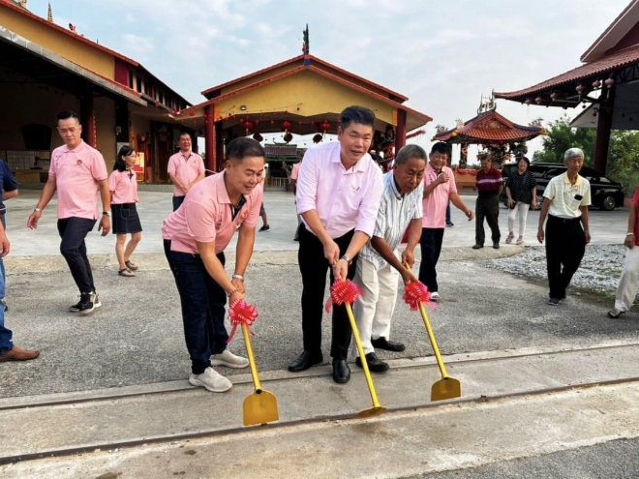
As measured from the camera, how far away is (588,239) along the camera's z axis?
17.1 ft

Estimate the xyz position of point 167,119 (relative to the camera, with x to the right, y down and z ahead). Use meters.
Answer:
(-7.55, -5.95, 23.64)

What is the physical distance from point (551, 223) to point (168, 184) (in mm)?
19443

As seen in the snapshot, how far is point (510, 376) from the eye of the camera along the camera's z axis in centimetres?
335

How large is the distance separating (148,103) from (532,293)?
1740 centimetres

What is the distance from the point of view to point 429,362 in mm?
3580

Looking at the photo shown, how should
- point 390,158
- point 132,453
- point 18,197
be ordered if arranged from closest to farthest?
point 132,453 → point 18,197 → point 390,158

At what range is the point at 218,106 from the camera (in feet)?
52.1

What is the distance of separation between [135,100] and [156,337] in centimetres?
1415

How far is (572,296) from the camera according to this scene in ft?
18.7

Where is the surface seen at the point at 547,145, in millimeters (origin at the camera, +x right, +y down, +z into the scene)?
(19845, -8178, 41098)

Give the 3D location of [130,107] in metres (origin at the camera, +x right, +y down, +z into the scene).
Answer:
(-7.79, -5.42, 19.66)

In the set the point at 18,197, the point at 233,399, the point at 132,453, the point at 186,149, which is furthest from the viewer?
the point at 18,197

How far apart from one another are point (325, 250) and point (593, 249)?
25.5ft

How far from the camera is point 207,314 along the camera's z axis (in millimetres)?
3278

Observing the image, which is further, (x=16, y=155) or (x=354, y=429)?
(x=16, y=155)

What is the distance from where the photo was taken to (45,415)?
2703mm

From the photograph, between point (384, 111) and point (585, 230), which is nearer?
point (585, 230)

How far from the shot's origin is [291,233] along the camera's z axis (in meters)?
9.50

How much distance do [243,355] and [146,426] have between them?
44.8 inches

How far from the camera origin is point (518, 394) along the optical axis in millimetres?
3086

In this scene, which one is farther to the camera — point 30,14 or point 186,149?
point 30,14

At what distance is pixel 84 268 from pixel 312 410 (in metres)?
2.77
